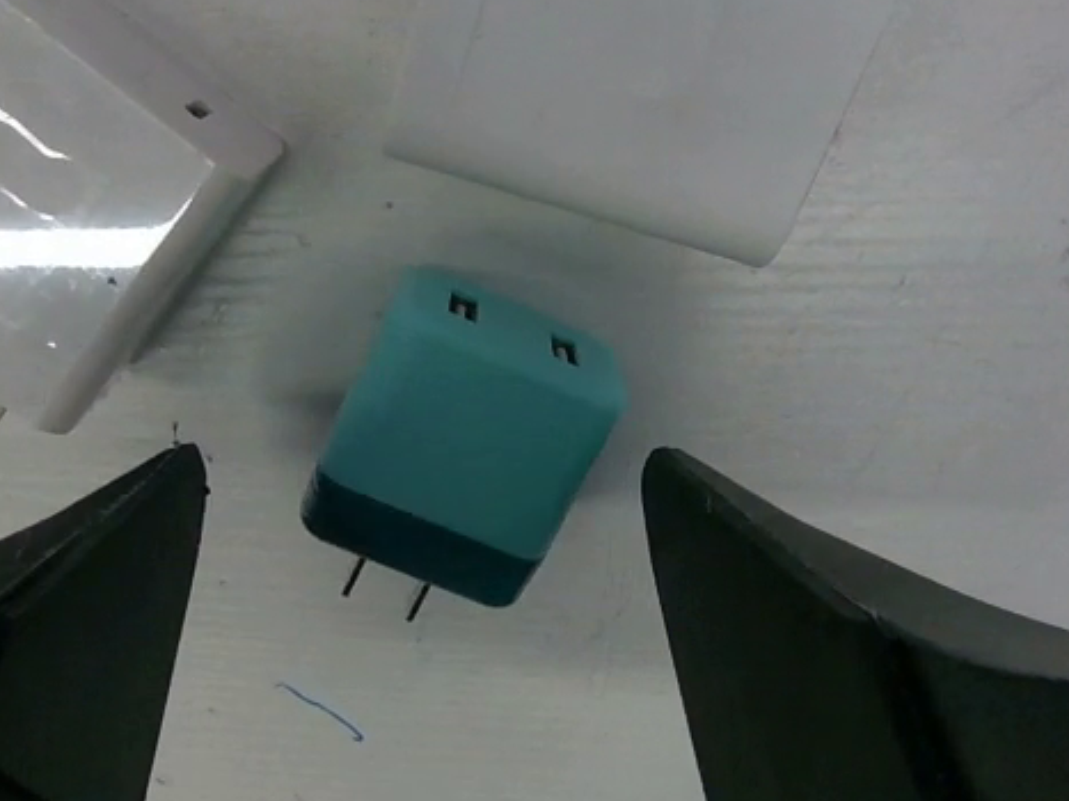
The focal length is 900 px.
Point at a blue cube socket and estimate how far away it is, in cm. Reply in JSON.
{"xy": [481, 410], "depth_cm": 13.6}
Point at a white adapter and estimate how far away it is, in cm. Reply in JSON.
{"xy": [24, 175], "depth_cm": 12.4}
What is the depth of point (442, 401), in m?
0.14
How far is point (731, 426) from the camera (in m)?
0.16
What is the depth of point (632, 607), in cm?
18.0
